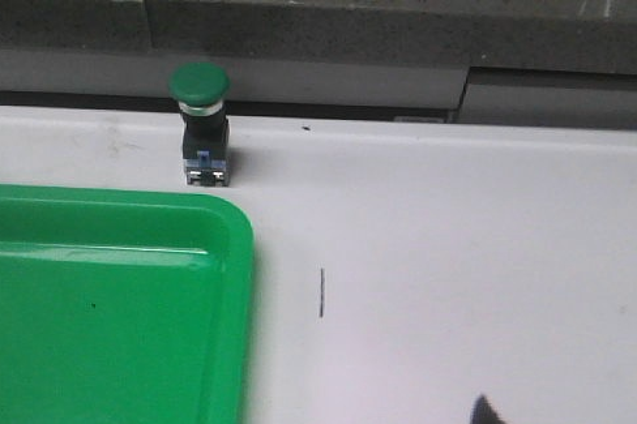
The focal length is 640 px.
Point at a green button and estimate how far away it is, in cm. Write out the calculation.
Pixel: (197, 84)
Opposite edges: (169, 84), (229, 84)
Span in pixels = 229 − 169 = 60 px
Real span ≈ 3.7 cm
Depth = focal length × real span ÷ span in pixels = 640 × 3.7 ÷ 60 = 39.5 cm
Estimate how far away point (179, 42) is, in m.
0.439
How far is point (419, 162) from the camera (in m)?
0.470
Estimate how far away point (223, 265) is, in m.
0.396
